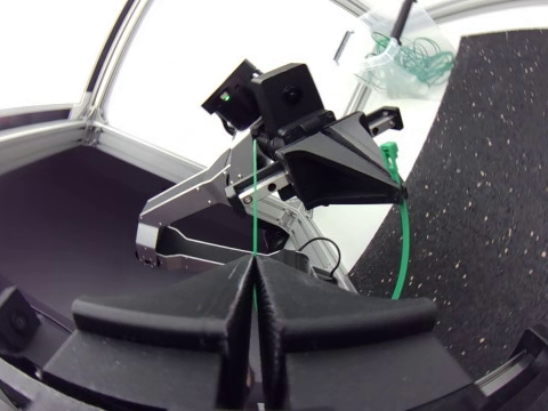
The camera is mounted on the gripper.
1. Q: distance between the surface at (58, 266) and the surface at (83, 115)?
96.1 centimetres
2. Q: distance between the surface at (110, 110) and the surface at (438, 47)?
92.0 centimetres
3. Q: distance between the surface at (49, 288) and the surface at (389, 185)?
149.7 centimetres
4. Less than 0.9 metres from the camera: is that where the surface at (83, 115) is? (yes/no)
yes
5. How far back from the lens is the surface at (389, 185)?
12.2 centimetres
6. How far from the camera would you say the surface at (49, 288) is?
90.6 centimetres
